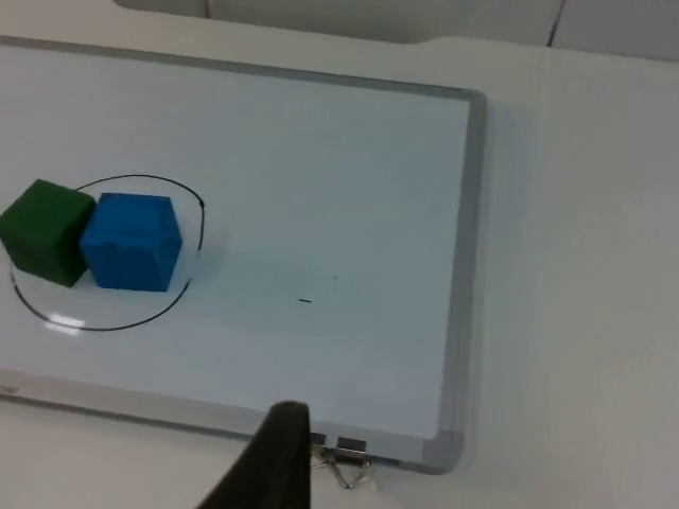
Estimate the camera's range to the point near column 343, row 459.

Somewhere near 39.3cm.

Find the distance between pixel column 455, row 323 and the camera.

Estimated at 45.4cm.

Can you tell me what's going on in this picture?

A green block and a blue block sit side by side within a hand-drawn black loop on a whiteboard, which lies on a pale surface.

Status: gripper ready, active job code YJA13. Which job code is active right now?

YJA13

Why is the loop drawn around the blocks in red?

It isn't red; it's black.

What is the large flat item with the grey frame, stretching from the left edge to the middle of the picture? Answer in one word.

Whiteboard

